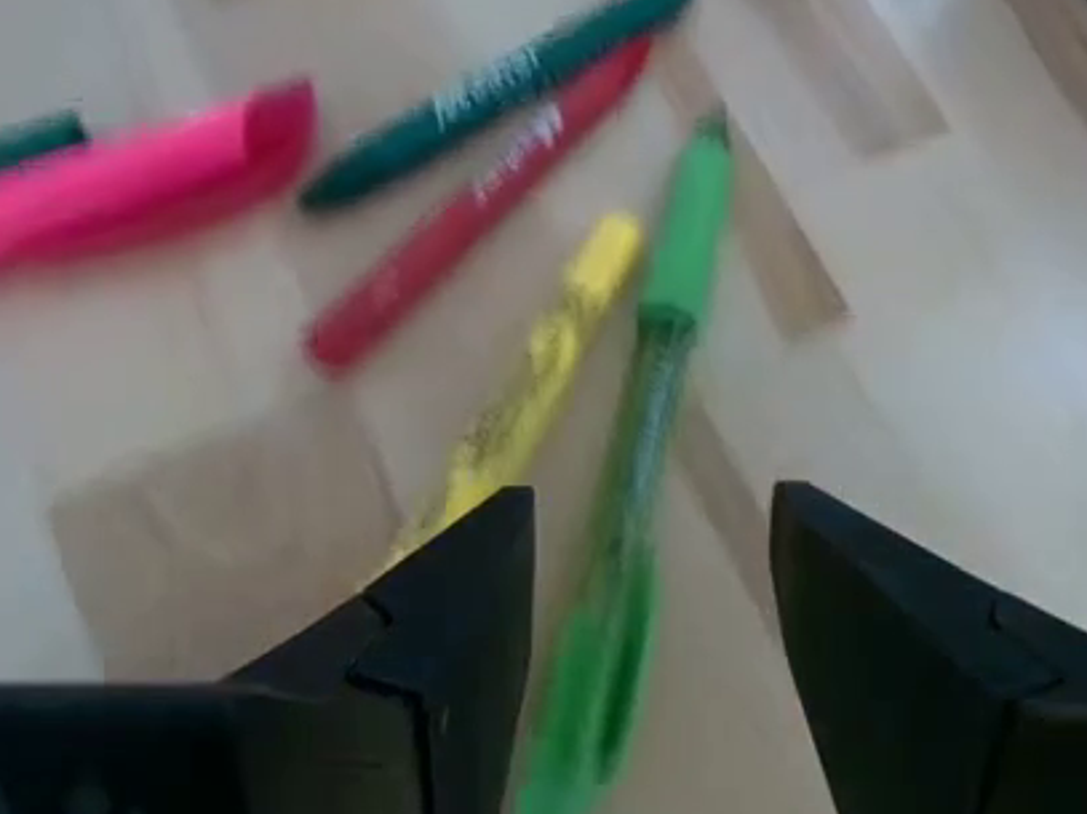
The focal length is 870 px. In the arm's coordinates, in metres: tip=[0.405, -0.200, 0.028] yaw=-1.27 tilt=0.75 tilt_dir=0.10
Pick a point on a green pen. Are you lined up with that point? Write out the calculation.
Green pen: pixel (642, 409)
Where the gripper would land if lowered vertically: (618, 561)
Gap right in the image ≈ 0.004 m
Gap up in the image ≈ 0.025 m
Image right, in the arm's axes = (cos(yaw), sin(yaw)) = (cos(-1.27), sin(-1.27)) = (0.296, -0.955)
Image up, in the arm's axes = (-sin(yaw), cos(yaw)) = (0.955, 0.296)
Move = gap right * image right + gap up * image up = 0.004 * (0.296, -0.955) + 0.025 * (0.955, 0.296) = (0.025, 0.004) m
Goal = tip + move = (0.405, -0.200) + (0.025, 0.004) = (0.430, -0.196) m
Distance to move = sqrt(0.025^2 + 0.004^2) = 0.025 m
Lined up (within 0.02 m)? 0.025 >= 0.02, so no
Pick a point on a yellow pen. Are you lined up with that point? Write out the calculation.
Yellow pen: pixel (524, 382)
Where the gripper would land if lowered vertically: (618, 561)
Gap right in the image ≈ -0.015 m
Gap up in the image ≈ 0.028 m
Image right, in the arm's axes = (cos(yaw), sin(yaw)) = (cos(-1.27), sin(-1.27)) = (0.296, -0.955)
Image up, in the arm's axes = (-sin(yaw), cos(yaw)) = (0.955, 0.296)
Move = gap right * image right + gap up * image up = -0.015 * (0.296, -0.955) + 0.028 * (0.955, 0.296) = (0.022, 0.023) m
Goal = tip + move = (0.405, -0.200) + (0.022, 0.023) = (0.427, -0.177) m
Distance to move = sqrt(0.022^2 + 0.023^2) = 0.032 m
Lined up (within 0.02 m)? 0.032 >= 0.02, so no
